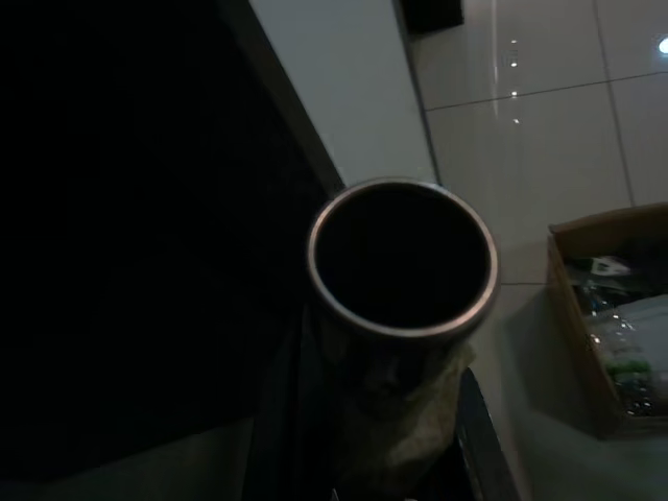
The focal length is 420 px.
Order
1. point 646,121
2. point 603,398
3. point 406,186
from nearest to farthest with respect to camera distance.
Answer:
point 406,186 → point 603,398 → point 646,121

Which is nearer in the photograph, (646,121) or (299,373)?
(299,373)

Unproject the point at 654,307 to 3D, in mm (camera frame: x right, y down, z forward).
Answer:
(486, 81, 626)

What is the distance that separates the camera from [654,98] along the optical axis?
3.015 feet

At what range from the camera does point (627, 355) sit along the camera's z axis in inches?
23.38

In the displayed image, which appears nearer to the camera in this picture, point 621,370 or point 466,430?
point 466,430

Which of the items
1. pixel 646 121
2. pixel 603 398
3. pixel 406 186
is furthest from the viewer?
pixel 646 121

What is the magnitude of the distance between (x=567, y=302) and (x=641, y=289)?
0.429 feet

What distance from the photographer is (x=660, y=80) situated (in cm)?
93.7

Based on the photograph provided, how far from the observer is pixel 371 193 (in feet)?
0.204

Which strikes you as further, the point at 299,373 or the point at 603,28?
the point at 603,28

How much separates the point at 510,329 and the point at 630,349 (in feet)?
0.714

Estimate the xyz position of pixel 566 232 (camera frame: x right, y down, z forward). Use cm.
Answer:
(38.1, -3.5, 67.9)

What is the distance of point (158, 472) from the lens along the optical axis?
908mm

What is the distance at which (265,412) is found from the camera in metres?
0.070

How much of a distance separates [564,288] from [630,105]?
0.572 meters

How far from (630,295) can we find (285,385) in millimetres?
774

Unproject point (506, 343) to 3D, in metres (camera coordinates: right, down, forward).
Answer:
(0.328, 0.171, 0.788)

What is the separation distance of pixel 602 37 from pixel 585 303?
0.790 meters

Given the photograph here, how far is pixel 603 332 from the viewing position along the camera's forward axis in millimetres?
640

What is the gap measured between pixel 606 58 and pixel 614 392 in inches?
34.51

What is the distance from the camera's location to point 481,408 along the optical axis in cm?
7.1

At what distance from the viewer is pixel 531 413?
717mm
